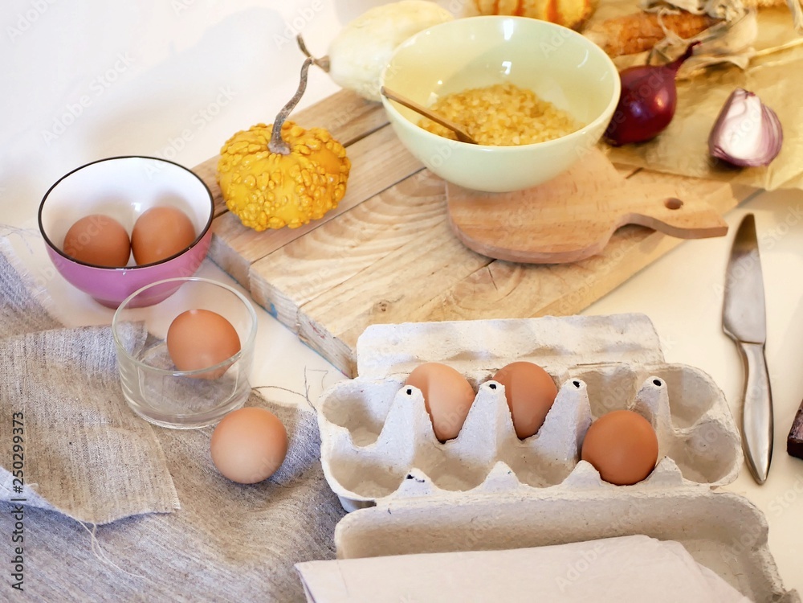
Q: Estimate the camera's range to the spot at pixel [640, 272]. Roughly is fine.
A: Close to 0.90m.
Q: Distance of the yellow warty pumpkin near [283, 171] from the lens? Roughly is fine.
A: It's 0.86m away.
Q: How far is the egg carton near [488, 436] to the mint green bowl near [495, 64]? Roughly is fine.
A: roughly 0.34m
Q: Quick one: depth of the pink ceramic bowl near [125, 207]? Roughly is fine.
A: Close to 0.89m.
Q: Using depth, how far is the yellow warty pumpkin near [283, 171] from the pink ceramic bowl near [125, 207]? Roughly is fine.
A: I'd say 0.12m.
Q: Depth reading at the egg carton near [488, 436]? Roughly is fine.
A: About 0.73m.
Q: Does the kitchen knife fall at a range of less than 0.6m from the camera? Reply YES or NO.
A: NO
